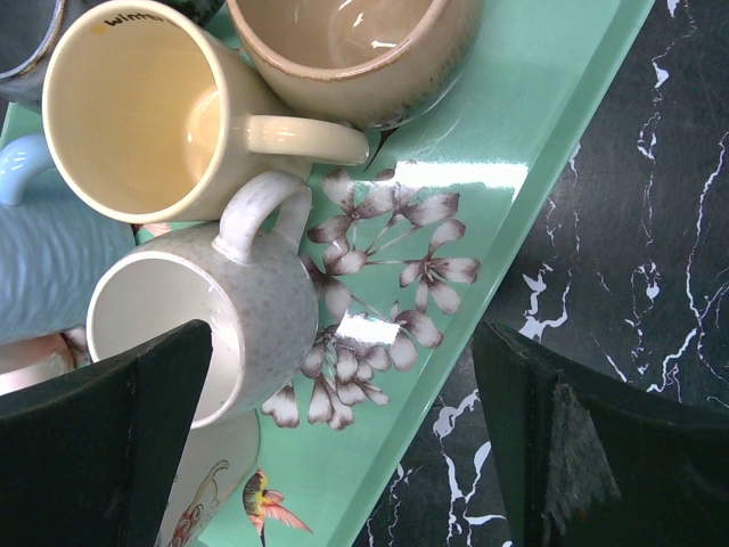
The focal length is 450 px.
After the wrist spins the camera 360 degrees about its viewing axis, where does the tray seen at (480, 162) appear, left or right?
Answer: right
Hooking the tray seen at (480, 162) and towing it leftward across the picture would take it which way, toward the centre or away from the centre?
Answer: toward the centre
